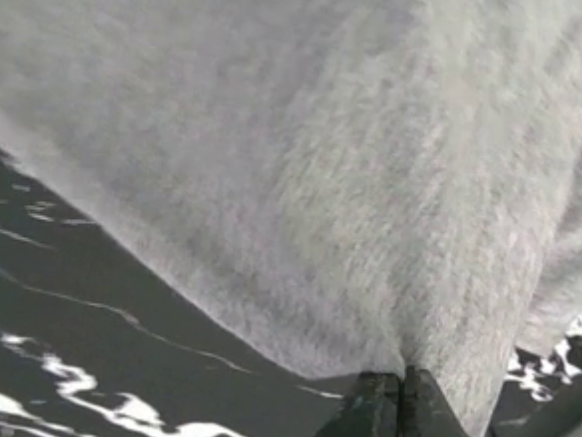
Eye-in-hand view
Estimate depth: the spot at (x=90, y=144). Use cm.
23.5 centimetres or so.
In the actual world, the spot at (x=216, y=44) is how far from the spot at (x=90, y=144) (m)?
approx 0.048 metres
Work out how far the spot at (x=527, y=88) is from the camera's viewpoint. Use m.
I'd say 0.204 metres.
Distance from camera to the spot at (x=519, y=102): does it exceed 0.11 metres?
yes
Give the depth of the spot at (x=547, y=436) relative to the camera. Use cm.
About 34.7 centimetres from the camera.
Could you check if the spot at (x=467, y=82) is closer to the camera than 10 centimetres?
no
